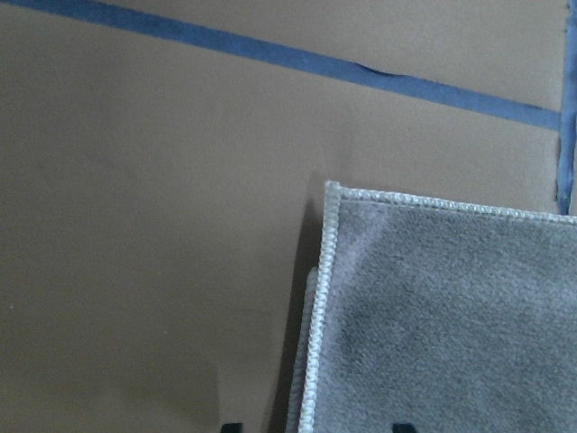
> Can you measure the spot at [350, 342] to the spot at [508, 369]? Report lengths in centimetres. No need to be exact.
7 cm
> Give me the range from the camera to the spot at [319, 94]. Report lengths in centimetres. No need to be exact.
19 cm
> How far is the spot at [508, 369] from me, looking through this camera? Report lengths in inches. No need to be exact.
7 in
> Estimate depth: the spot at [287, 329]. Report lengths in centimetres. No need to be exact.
18 cm
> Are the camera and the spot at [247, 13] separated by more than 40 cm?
nope
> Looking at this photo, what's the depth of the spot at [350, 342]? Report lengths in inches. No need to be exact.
7 in
